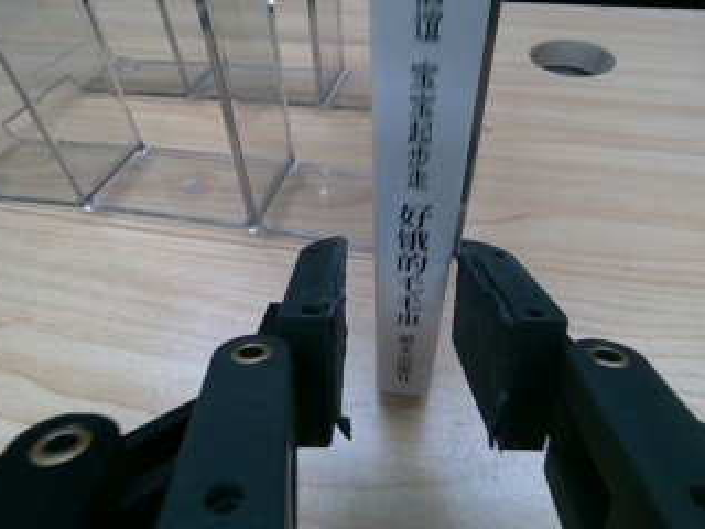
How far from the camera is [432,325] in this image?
0.108 meters

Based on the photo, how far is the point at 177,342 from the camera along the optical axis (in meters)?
0.167

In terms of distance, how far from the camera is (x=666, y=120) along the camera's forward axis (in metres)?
0.238

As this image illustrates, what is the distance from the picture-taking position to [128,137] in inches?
8.95

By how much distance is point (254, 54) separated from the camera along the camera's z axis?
16.9cm

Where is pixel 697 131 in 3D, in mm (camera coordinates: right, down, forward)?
(170, -66, 230)

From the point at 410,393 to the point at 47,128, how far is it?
6.53 inches

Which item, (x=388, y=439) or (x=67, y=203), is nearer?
(x=388, y=439)

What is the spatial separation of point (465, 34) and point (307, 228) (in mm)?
138

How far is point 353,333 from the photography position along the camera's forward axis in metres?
0.164

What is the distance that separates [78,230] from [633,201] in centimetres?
23.9

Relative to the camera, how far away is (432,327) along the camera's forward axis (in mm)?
109

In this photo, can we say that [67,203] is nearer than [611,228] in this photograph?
No

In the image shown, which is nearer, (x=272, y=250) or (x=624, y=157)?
(x=272, y=250)

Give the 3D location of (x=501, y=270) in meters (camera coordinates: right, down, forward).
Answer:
(0.028, 0.001, 0.088)

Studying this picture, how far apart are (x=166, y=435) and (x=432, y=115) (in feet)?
0.201

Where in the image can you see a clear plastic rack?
[115, 142]

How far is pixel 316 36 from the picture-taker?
23.6 cm
